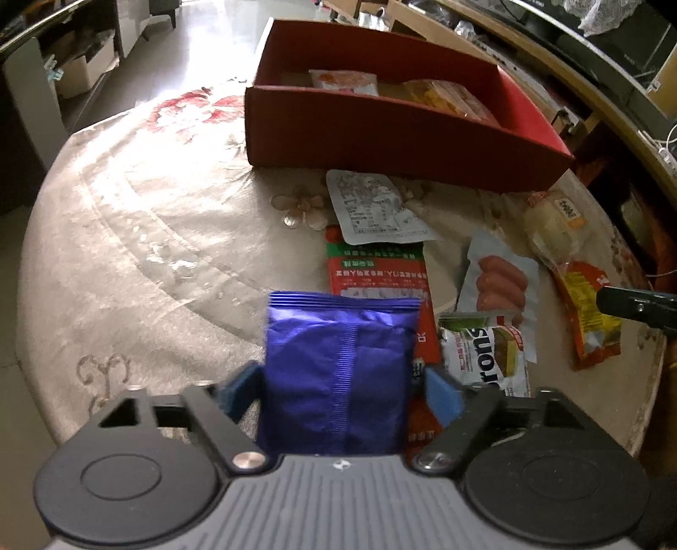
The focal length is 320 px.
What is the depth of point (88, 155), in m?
0.192
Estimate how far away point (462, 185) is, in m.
0.250
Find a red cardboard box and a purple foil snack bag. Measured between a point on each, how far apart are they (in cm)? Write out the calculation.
Red cardboard box: at (297, 127), depth ≈ 18.6 cm
Purple foil snack bag: at (337, 373), depth ≈ 13.0 cm
Offset in the image plane ≈ 14.6 cm
Depth offset = 18.6 − 13.0 = 5.6 cm
Distance = √(offset in the image plane² + depth offset²) = √(14.6² + 5.6²) = 15.6 cm
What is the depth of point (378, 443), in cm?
12.3
